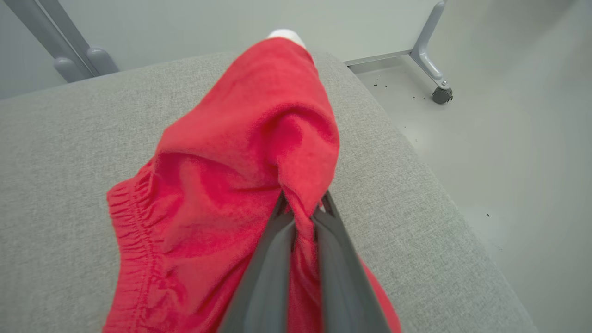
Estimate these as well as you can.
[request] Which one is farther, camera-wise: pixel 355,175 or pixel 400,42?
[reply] Pixel 400,42.
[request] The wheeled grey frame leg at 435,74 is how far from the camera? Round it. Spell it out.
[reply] Seventy-six centimetres.
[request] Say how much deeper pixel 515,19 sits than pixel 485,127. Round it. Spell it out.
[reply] Forty-one centimetres.
